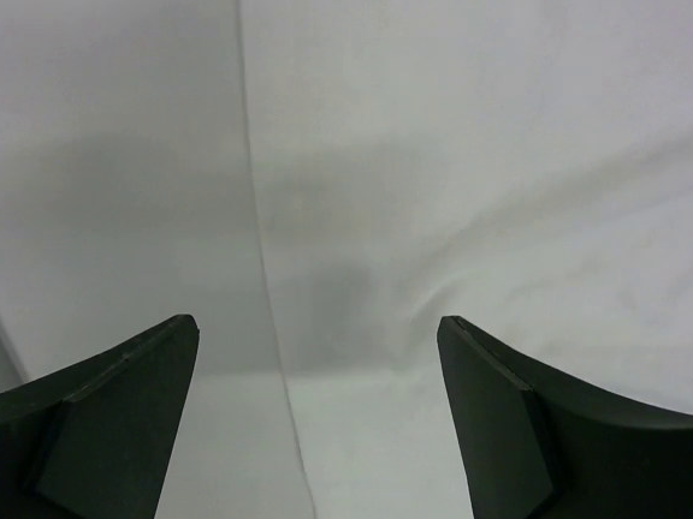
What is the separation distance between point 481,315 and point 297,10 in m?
0.14

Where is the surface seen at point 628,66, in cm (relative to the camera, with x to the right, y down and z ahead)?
(9.9, -6.8, 16.8)

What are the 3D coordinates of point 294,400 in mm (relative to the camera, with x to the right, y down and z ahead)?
(-26, 71, 233)

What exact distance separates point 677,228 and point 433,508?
181 mm

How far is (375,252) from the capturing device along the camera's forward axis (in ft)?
0.66

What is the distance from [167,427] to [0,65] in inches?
6.56

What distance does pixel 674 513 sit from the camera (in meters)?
0.05

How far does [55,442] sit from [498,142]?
0.17 metres

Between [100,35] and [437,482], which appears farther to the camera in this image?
[437,482]

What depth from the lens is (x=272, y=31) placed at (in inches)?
6.86

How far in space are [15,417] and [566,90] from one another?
0.613ft

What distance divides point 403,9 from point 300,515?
0.846ft

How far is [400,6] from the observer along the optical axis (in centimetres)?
16.8

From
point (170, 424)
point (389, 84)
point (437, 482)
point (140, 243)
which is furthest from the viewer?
point (437, 482)

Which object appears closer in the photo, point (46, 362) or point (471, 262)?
point (471, 262)

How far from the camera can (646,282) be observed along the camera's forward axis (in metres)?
0.20

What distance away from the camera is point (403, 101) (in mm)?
179

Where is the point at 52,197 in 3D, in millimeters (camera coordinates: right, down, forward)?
(-131, -28, 205)

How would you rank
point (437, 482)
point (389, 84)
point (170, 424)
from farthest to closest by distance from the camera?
point (437, 482) → point (389, 84) → point (170, 424)

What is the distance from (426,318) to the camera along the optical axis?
0.689 ft

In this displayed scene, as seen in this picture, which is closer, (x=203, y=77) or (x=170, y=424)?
(x=170, y=424)

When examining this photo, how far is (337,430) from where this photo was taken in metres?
0.24

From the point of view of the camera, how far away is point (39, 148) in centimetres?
19.8
